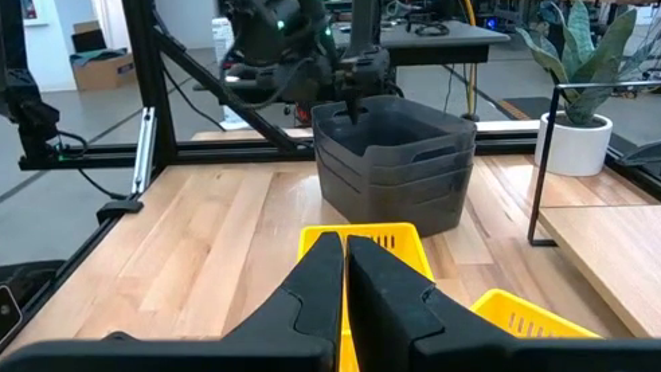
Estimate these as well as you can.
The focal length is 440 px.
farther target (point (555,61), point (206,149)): point (206,149)
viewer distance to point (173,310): 42.1 cm
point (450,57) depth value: 107.0 cm
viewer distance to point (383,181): 47.4 cm
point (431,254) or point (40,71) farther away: point (40,71)
